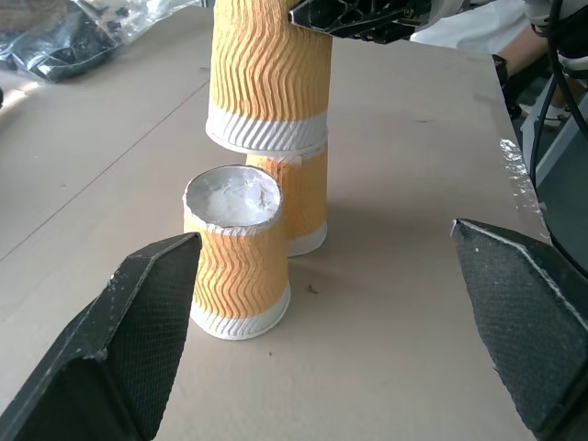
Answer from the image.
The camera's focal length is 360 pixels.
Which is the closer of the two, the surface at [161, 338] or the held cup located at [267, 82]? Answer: surface at [161, 338]
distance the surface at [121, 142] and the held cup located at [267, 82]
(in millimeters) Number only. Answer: 240
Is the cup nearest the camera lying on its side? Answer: No, it's upright.
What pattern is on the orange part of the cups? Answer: The orange part has a pattern of wavy vertical ridges.
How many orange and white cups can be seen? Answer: There are three orange and white cups.
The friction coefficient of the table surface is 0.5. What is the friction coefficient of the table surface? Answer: 0.5
